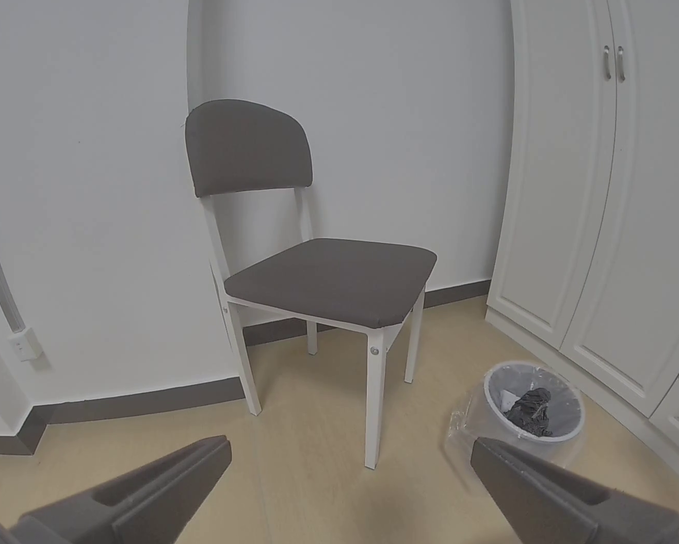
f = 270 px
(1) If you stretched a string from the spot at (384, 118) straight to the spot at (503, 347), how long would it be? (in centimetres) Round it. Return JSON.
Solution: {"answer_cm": 100}
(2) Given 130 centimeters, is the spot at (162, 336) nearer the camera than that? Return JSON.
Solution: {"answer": true}
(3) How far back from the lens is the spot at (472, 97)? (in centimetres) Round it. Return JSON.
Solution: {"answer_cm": 98}
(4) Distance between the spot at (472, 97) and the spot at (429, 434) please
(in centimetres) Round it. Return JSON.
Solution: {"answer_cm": 129}
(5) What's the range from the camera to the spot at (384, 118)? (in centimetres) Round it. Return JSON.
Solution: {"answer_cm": 91}
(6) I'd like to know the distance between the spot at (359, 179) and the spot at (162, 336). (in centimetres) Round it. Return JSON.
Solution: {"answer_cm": 81}
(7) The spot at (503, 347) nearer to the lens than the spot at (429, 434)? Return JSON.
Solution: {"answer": false}
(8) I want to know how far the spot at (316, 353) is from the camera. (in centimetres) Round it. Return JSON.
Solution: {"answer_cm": 97}
